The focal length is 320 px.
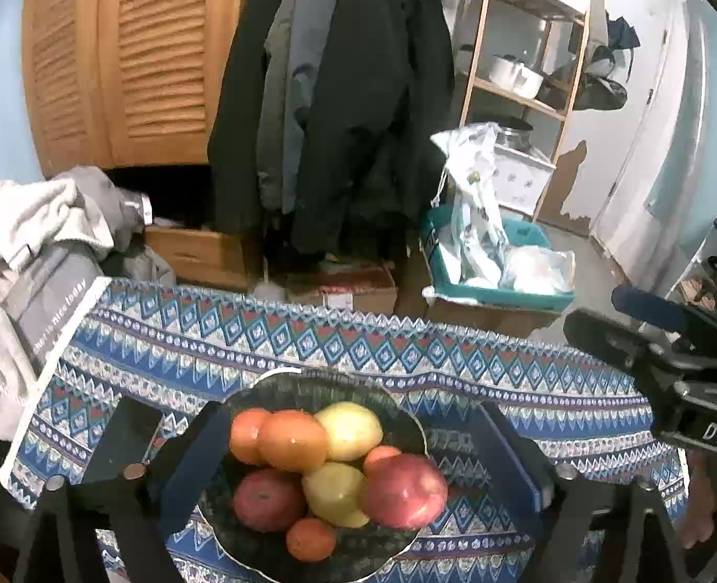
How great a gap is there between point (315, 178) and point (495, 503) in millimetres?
559

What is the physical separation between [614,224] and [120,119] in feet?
7.642

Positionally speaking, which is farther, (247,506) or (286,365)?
(286,365)

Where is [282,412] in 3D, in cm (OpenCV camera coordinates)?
(-6.8, 10.7, 26.6)

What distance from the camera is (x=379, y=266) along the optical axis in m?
0.897

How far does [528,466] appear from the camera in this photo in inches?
2.76

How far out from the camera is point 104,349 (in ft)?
1.139

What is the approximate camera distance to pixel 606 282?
1.365m

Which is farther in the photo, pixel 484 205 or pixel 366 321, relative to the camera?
pixel 484 205

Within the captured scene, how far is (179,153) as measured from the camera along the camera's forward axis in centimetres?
61.9

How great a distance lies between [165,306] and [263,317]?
156 mm

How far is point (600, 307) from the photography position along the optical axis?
3.942ft

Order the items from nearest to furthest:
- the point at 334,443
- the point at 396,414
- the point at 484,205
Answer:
the point at 334,443 → the point at 396,414 → the point at 484,205

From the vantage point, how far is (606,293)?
1297mm

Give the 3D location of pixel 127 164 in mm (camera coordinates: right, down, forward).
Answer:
(-597, -345, 628)

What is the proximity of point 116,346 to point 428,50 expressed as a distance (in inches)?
28.33

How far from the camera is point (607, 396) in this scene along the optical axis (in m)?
0.427

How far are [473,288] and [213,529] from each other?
0.557m

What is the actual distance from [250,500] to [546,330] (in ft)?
3.707

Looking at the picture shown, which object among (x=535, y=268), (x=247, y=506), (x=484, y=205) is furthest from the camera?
(x=535, y=268)

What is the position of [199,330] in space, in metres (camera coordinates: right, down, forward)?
(-0.223, 0.052, 0.407)

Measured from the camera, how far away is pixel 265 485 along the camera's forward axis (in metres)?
0.248

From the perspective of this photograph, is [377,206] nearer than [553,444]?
No
